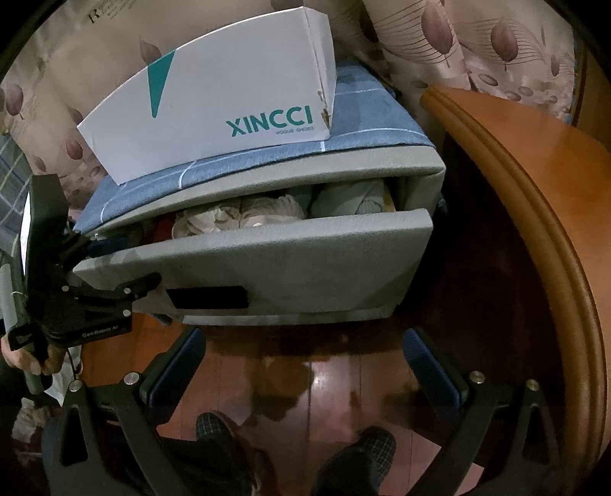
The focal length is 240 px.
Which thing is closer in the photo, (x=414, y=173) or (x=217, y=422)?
(x=414, y=173)

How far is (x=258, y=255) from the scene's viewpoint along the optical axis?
183 millimetres

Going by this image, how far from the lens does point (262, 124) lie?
0.168 metres

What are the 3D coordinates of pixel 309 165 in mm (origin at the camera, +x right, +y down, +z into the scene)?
(4, -69, 167)

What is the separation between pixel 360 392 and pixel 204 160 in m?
0.526

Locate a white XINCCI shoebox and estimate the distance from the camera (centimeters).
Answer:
[228,111], 15.6 centimeters

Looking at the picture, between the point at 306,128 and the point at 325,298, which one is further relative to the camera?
the point at 325,298

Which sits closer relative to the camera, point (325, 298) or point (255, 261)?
point (255, 261)

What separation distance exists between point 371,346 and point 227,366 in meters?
0.366

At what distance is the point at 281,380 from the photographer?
1.655 ft

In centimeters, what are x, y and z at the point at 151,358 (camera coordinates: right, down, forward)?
(-48.7, 32.0, 58.5)

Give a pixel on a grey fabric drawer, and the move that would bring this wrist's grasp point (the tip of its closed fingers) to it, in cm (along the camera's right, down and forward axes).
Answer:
[305, 260], offset (0.0, -3.5, 5.7)

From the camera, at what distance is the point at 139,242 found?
287mm

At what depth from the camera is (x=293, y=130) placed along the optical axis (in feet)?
0.561

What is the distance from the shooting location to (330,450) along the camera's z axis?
395 millimetres

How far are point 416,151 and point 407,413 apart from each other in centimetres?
52.4

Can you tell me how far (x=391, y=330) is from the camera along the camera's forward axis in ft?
1.726

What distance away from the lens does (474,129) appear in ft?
0.407

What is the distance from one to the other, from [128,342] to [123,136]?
76.5 centimetres
